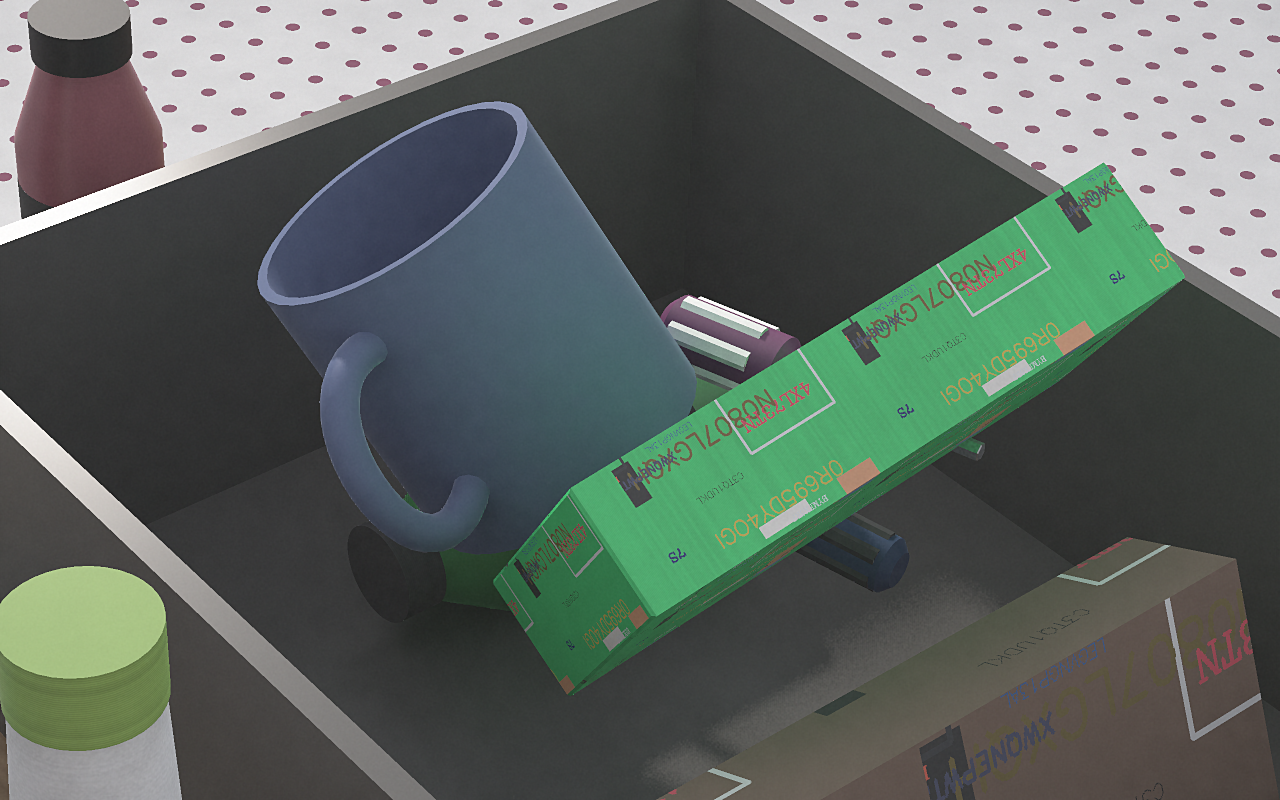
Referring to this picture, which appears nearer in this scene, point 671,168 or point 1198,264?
point 671,168

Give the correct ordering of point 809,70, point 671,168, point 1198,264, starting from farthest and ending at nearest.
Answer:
point 1198,264, point 671,168, point 809,70

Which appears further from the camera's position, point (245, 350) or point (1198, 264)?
point (1198, 264)

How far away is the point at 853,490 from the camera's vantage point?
705 mm

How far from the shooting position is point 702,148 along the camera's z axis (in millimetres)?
977

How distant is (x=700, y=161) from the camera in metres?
0.980

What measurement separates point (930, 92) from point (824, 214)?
1.855 metres

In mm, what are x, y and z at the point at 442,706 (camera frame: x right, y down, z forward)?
(-56, 87, 843)

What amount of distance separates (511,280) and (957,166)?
18.1 centimetres

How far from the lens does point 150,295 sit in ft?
2.811

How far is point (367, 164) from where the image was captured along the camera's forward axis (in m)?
0.818

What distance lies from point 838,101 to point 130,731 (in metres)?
0.444

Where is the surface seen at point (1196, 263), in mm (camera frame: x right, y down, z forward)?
(477, -117, 2555)

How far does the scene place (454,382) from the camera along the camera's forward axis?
762 mm

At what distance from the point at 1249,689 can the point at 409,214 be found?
26.1cm

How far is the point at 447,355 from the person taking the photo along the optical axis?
0.758 metres

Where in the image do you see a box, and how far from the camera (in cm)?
[831, 428], 70.8 cm

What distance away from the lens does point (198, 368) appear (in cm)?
88.4
